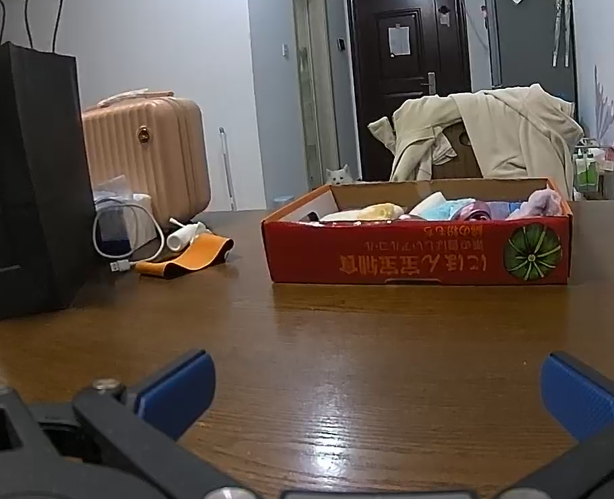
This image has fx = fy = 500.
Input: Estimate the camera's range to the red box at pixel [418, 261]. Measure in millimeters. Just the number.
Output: 495
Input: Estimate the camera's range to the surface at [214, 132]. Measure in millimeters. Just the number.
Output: 3156
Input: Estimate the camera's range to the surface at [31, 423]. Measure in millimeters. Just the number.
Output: 72
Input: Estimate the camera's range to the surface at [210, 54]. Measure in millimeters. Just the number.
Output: 3003
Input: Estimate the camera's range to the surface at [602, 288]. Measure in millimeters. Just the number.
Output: 426
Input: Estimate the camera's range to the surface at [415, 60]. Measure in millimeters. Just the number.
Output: 4664
